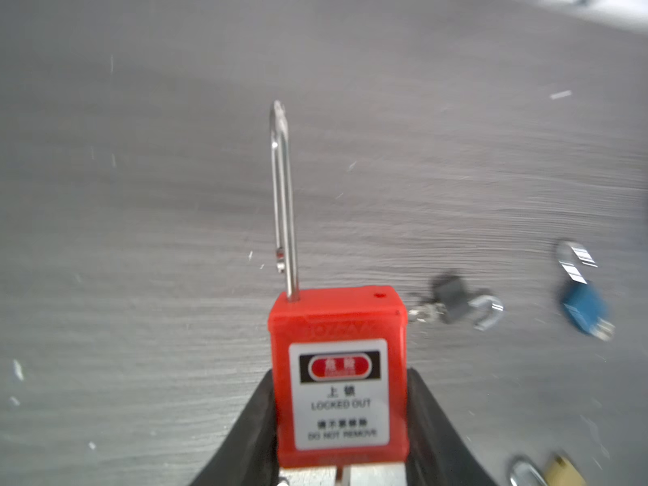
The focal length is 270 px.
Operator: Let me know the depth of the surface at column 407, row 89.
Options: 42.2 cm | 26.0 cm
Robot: 26.0 cm
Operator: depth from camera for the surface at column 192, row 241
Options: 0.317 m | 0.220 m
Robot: 0.220 m
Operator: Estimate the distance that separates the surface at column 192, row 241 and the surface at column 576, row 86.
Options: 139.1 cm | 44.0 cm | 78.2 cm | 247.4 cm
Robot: 44.0 cm
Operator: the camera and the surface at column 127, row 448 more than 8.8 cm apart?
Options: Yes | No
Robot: Yes
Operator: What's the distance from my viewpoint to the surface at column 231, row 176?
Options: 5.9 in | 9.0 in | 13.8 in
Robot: 9.0 in
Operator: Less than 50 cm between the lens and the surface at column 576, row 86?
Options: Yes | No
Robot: Yes
